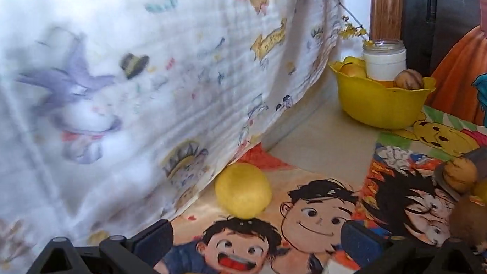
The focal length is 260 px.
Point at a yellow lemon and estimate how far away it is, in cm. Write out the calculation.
Position in the image: (243, 189)
Edge pixels: (224, 209), (262, 171)
Apparent size = √((262 - 224)² + (209 - 171)²) = 54 px
Actual size ≈ 5.4 cm
Distance from the camera = focal length × actual size / apparent size = 260 × 5.4 / 54 = 26.0 cm
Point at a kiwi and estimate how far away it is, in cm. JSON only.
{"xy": [471, 224], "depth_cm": 20.2}
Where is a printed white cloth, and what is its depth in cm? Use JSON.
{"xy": [112, 71], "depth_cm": 11.8}
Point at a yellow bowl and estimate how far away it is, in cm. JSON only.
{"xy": [382, 101], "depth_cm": 39.9}
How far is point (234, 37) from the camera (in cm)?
18.5
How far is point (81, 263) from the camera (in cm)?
6.6
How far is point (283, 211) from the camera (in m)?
0.29
